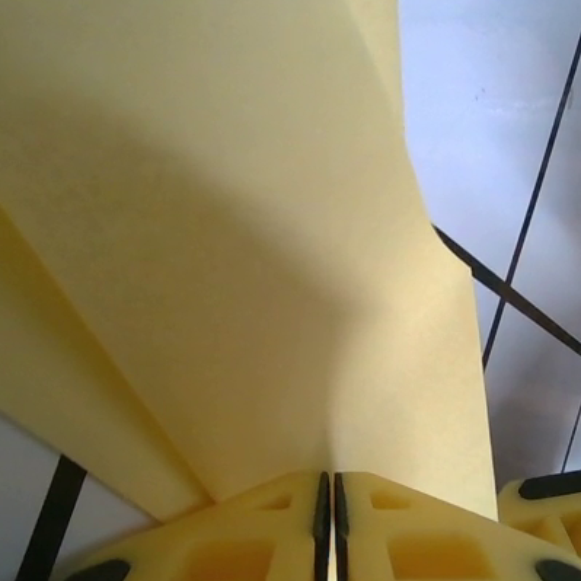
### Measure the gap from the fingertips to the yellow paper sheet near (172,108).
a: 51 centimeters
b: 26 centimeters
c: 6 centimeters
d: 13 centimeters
c: 6 centimeters

